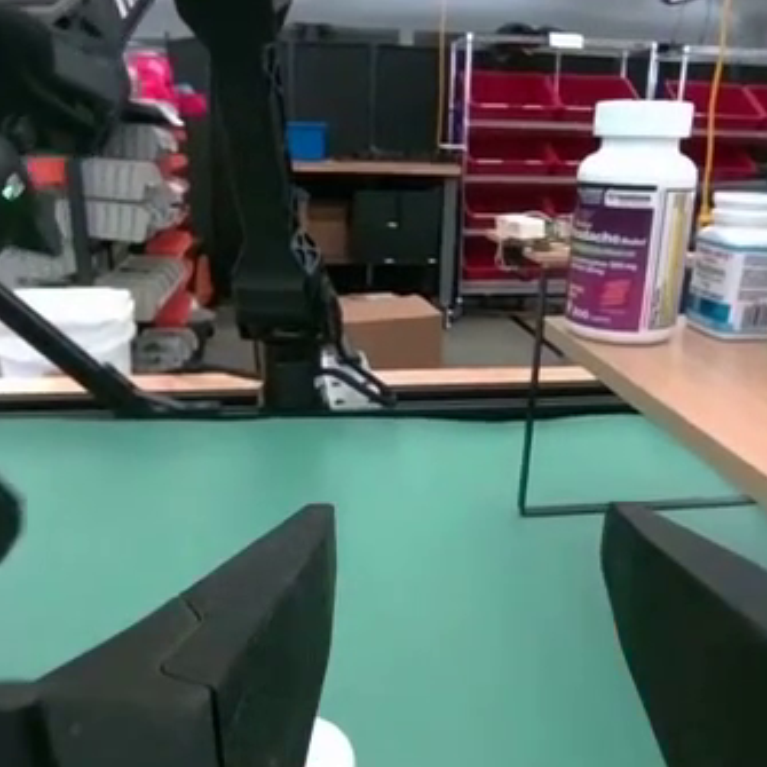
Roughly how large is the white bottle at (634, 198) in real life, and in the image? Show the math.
Physical size ~ 12.9 cm
Edge pixels: (620, 343), (644, 101)
Size in pixels = sqrt((644 - 620)**2 + (343 - 101)**2) = 243 px
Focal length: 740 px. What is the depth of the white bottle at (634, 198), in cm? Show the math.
Distance = focal length * physical size / size in pixels = 740 * 12.9 / 243 = 39.3 cm
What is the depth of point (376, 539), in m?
0.493
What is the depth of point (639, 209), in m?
0.394
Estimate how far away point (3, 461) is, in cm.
57.8
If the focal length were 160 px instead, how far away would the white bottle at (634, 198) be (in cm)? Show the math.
Distance = focal length * physical size / size in pixels = 160 * 12.9 / 243 = 8.5 cm
